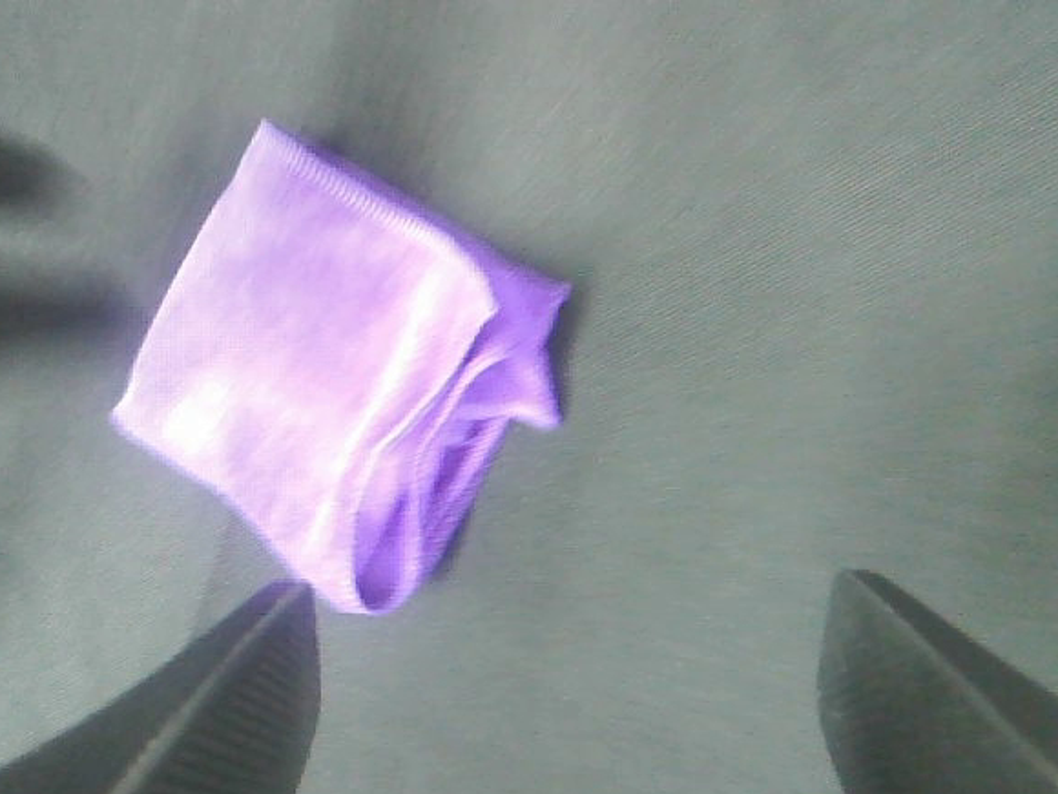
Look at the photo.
- Would the towel at (325, 428) go between two walls 300mm apart? (Y/N)
- Y.
